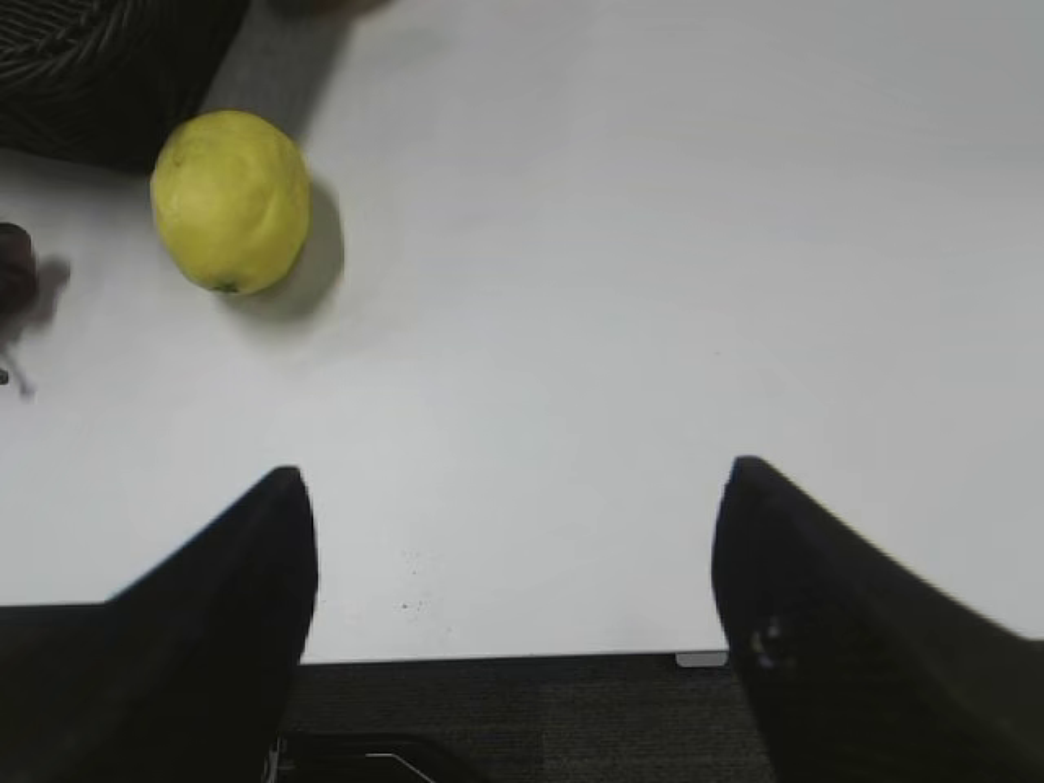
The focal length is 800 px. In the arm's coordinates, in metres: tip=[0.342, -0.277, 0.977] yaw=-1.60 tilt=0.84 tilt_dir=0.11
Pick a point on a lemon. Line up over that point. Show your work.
Lemon: pixel (230, 198)
Where the gripper would land: (588, 634)
Offset right in the image ≈ -0.134 m
Offset up in the image ≈ 0.165 m
Image right, in the arm's axes = (cos(yaw), sin(yaw)) = (cos(-1.60), sin(-1.60)) = (-0.029, -1.000)
Image up, in the arm's axes = (-sin(yaw), cos(yaw)) = (1.000, -0.029)
Move = offset right × image right + offset up × image up = -0.134 × (-0.029, -1.000) + 0.165 × (1.000, -0.029) = (0.169, 0.129) m
Target = tip + move = (0.342, -0.277) + (0.169, 0.129) = (0.511, -0.148) m
Distance to move = √(0.169² + 0.129²) = 0.213 m
Already lined up (within 0.02 m)? 0.213 ≥ 0.02, so no
